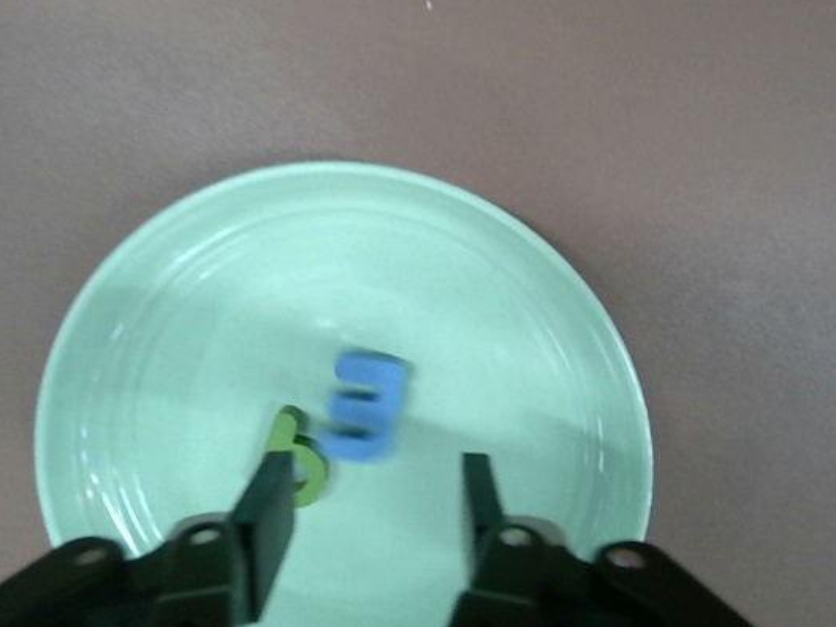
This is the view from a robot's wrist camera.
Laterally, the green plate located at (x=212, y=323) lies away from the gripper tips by 0.06 metres to the left.
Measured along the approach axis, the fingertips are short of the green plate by 0.05 metres.
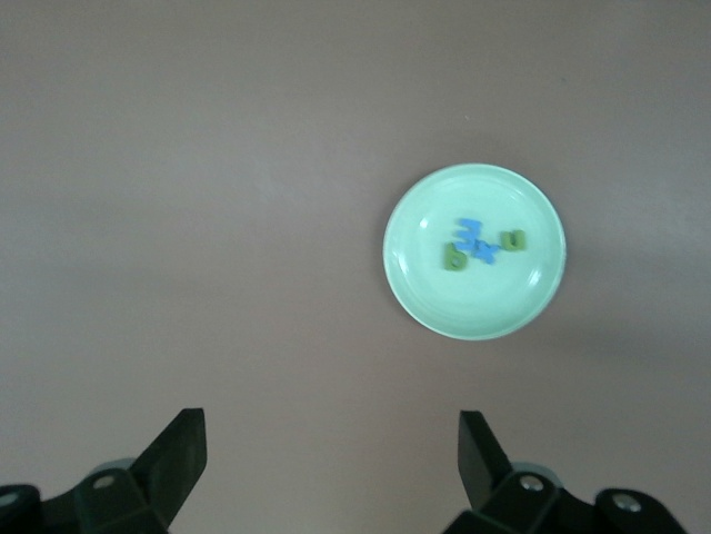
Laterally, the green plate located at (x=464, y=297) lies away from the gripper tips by 0.14 metres to the right.
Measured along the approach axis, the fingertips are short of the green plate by 0.36 metres.
